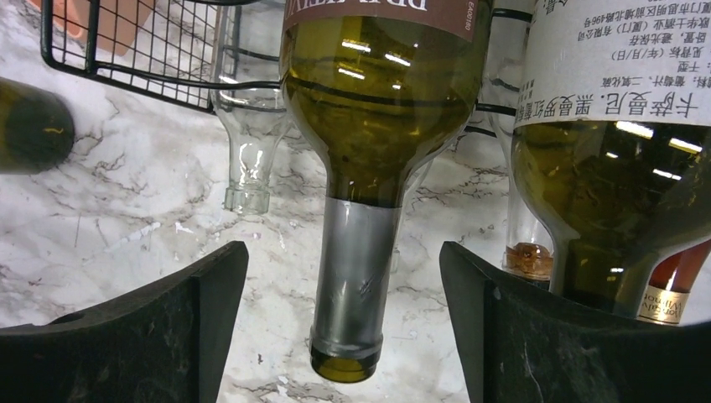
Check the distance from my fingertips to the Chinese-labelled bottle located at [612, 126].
9.9 cm.
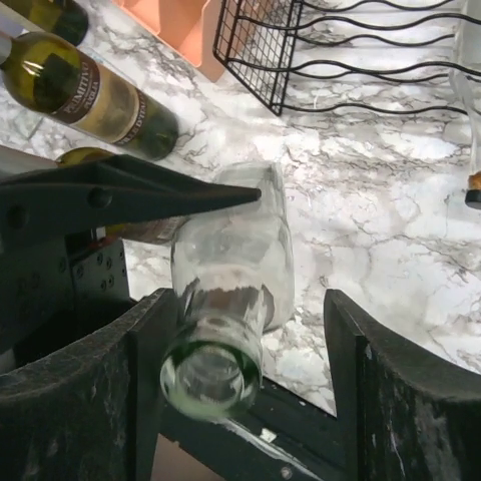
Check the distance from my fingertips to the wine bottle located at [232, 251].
3.5 cm.
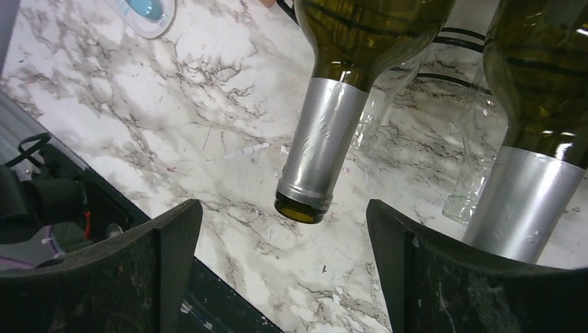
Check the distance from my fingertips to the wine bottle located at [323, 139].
3.8 cm.
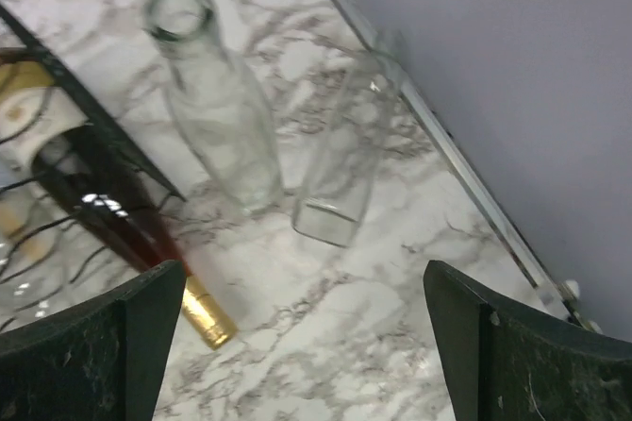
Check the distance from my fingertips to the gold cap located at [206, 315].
21.8 cm.
